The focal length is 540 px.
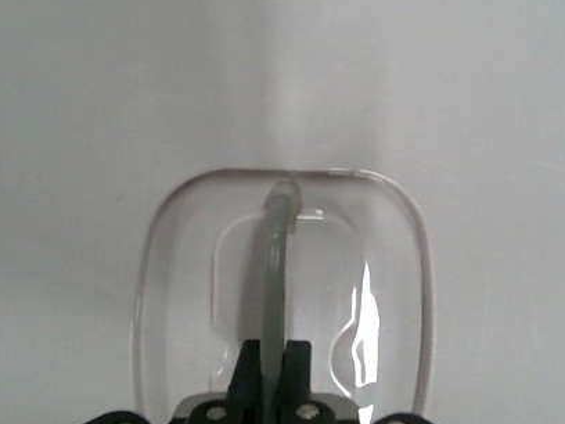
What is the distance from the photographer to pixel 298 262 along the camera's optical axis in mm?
181

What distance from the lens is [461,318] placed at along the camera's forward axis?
0.593ft

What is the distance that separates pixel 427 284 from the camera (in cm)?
18.0

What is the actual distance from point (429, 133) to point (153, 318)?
10.8 cm

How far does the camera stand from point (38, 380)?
17.5 cm

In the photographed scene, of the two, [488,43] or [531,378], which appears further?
[531,378]

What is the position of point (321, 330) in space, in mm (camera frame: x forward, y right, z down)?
(186, 14, 41)

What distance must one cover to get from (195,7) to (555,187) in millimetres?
129

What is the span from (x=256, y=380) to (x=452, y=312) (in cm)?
7.6

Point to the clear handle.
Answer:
(274, 252)

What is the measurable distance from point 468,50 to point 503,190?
0.047m

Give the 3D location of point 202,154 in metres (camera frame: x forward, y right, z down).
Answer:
(0.166, -0.024, -0.018)

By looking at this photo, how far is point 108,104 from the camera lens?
16.2 centimetres

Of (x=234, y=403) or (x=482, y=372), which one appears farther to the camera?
(x=482, y=372)

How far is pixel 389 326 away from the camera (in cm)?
18.6

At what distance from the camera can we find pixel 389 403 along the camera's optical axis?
0.630 feet

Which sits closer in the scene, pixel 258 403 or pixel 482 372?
pixel 258 403

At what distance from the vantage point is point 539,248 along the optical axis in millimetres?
177
